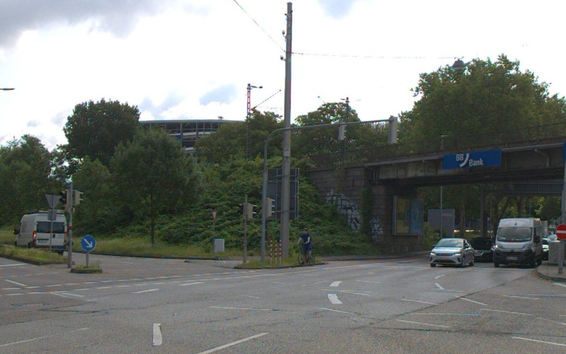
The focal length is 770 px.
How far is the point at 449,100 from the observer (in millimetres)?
79050

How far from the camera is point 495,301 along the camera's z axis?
2183 centimetres

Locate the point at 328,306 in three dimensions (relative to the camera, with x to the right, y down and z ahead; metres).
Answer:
(1.24, 3.31, 20.62)

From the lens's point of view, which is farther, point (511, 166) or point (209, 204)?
point (209, 204)

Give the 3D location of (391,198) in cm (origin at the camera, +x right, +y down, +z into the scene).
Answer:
(822, 152, 5803)

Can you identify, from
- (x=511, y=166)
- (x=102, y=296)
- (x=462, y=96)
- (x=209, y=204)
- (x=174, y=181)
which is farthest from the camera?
(x=462, y=96)

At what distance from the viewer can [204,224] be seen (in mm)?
62284

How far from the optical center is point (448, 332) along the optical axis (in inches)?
543

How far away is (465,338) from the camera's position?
12.8 m

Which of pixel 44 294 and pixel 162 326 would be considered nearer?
pixel 162 326

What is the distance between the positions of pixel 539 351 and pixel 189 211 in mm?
48786

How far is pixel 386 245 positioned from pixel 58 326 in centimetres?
4220

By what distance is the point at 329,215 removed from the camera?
197 feet

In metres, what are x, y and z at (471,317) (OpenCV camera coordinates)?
(4.19, 2.96, 16.84)

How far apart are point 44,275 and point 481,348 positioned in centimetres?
2894

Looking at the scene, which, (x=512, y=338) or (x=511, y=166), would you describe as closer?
(x=512, y=338)

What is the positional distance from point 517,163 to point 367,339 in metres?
35.6

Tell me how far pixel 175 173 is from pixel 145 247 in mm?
12035

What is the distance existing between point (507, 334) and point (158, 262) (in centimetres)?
4153

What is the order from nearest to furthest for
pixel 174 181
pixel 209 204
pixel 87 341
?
pixel 87 341
pixel 174 181
pixel 209 204

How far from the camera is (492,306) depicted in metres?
20.0

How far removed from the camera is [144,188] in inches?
2232

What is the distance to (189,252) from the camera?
57.4 metres
